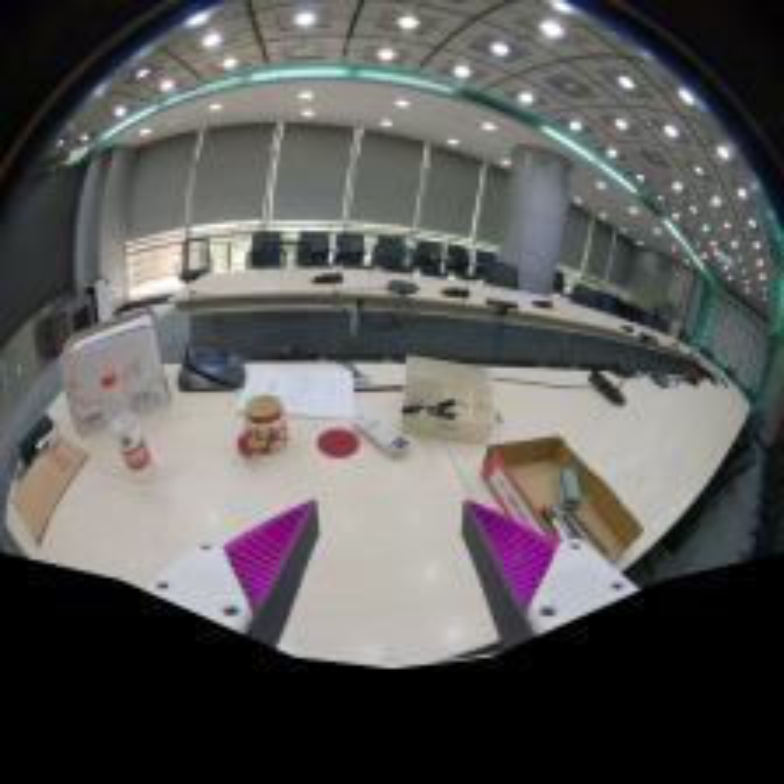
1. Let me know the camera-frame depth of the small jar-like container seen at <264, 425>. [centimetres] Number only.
53.9
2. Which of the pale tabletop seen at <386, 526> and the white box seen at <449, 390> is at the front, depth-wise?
pale tabletop
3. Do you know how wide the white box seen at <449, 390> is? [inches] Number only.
8.9
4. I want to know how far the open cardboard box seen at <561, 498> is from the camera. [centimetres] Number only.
54.4
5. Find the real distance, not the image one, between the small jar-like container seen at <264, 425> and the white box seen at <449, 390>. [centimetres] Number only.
43.6
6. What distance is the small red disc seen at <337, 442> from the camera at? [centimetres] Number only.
63.7
